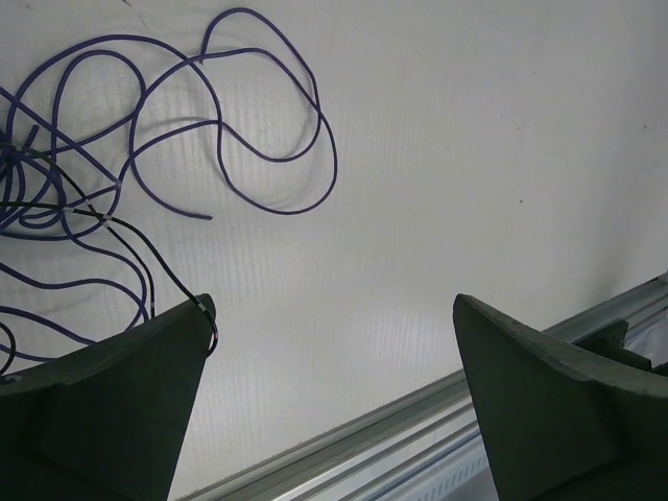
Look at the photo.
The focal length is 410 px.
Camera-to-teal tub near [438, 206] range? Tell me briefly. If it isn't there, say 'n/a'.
n/a

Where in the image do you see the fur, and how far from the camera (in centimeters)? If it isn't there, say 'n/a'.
n/a

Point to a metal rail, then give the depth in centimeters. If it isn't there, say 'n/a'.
[355, 439], 34.0 cm

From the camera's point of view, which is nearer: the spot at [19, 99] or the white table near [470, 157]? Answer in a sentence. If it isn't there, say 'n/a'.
The nearer to the camera, of the spot at [19, 99] and the white table near [470, 157], is the spot at [19, 99].

